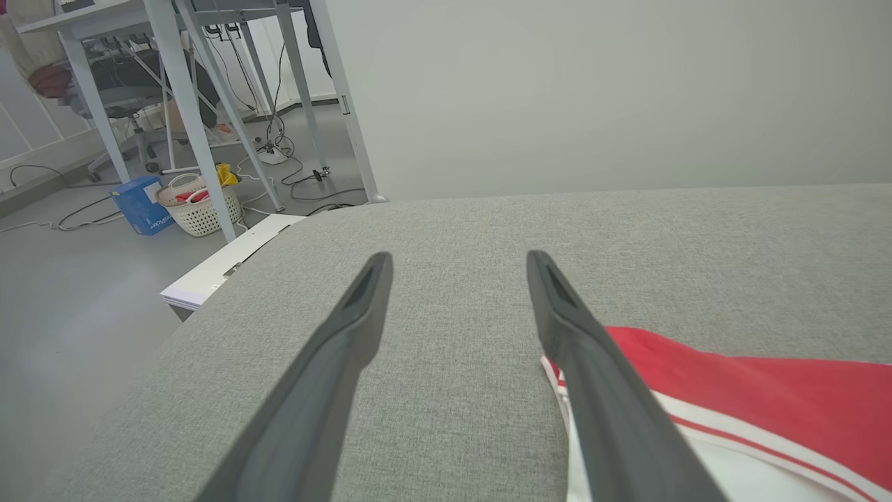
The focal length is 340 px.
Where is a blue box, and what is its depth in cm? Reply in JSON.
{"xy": [147, 215], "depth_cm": 137.1}
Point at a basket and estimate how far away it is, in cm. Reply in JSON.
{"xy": [193, 215], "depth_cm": 124.4}
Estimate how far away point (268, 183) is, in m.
1.33
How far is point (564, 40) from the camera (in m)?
0.51
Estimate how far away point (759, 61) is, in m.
0.47
